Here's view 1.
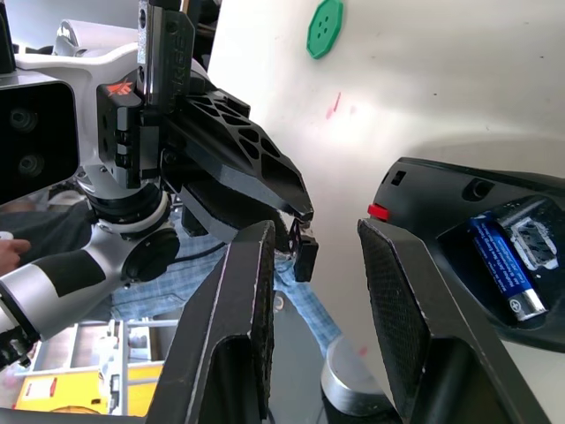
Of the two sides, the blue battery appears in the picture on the right.
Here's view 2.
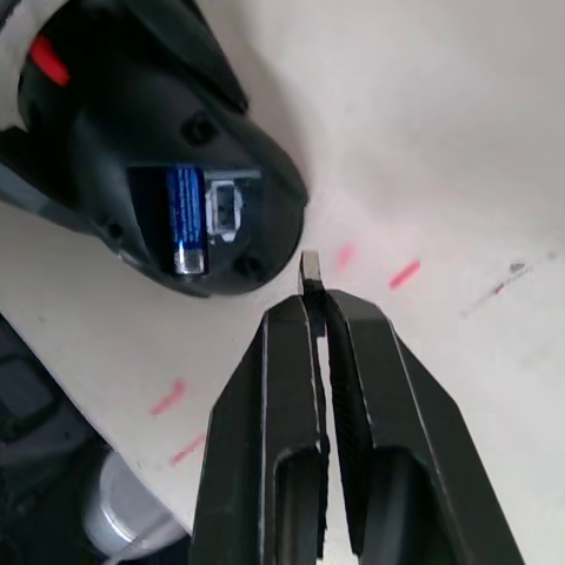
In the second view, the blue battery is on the left.
